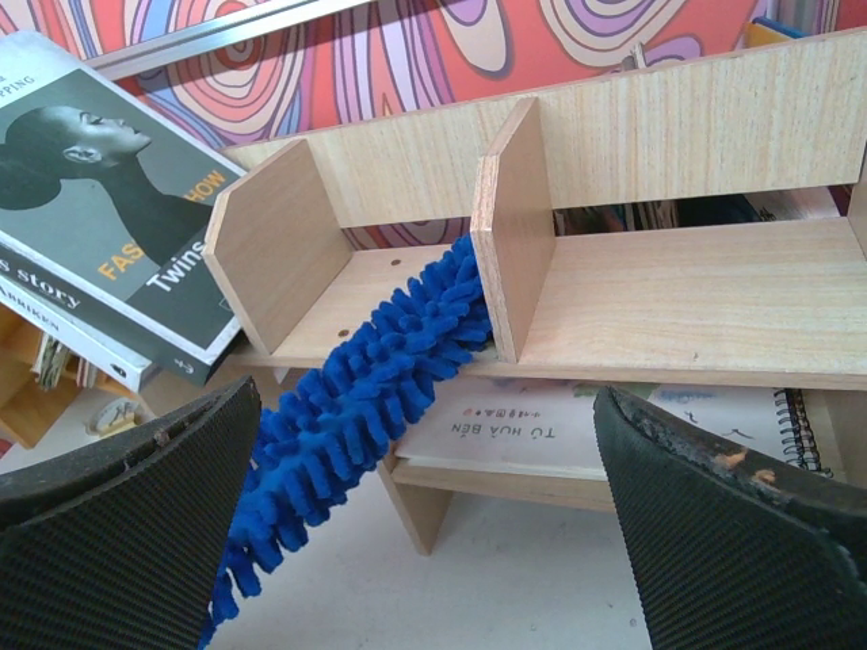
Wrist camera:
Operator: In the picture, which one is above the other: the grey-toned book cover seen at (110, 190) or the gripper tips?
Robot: the grey-toned book cover seen at (110, 190)
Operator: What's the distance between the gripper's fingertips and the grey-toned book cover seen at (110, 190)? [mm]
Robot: about 348 millimeters
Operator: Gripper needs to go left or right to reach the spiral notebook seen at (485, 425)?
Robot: right
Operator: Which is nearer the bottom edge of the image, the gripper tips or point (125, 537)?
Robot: point (125, 537)
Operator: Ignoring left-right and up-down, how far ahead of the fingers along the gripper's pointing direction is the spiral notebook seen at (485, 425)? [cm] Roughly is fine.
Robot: about 14 centimeters
